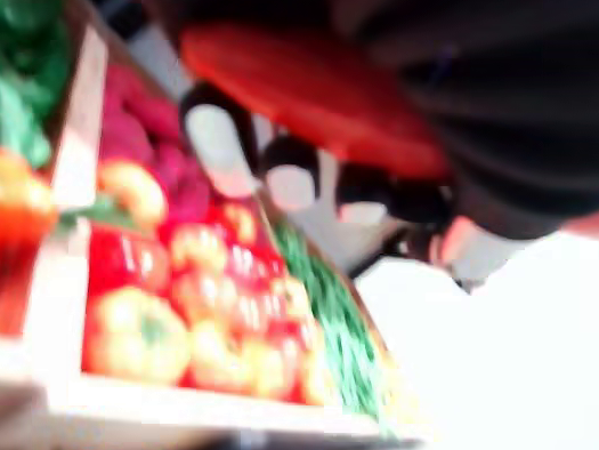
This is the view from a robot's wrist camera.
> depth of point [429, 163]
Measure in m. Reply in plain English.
Point [429, 163] is at a depth of 0.097 m.
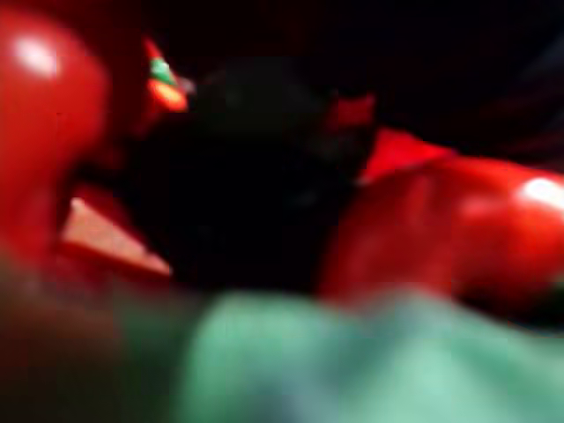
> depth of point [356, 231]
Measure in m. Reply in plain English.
Point [356, 231] is at a depth of 0.073 m.
